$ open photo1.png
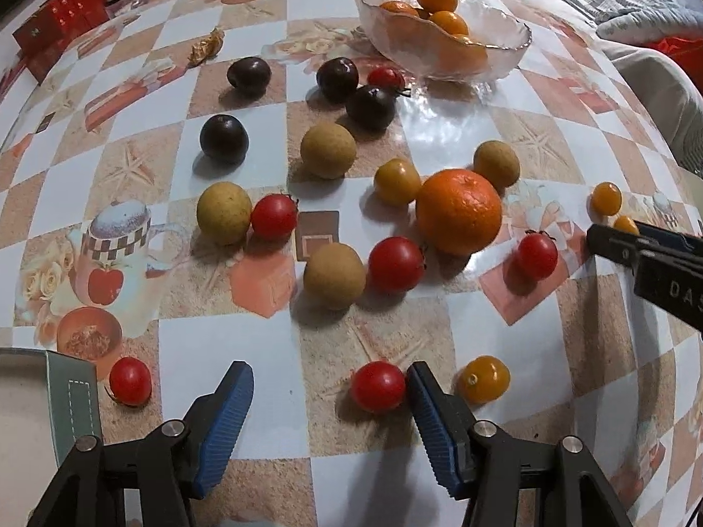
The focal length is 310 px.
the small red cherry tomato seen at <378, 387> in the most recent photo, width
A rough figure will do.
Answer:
2 centimetres
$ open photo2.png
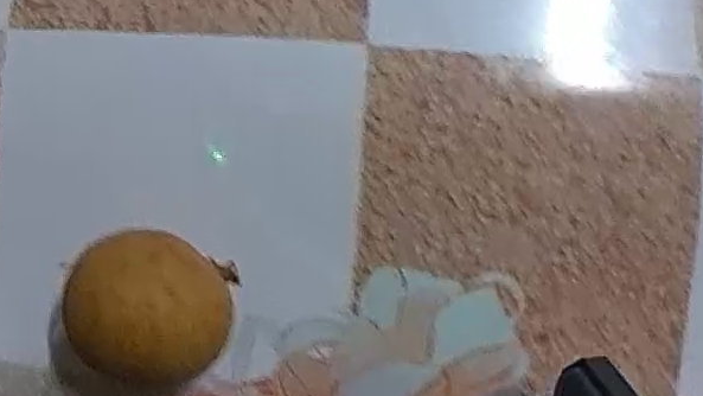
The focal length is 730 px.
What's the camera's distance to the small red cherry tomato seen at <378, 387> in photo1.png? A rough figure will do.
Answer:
11 centimetres
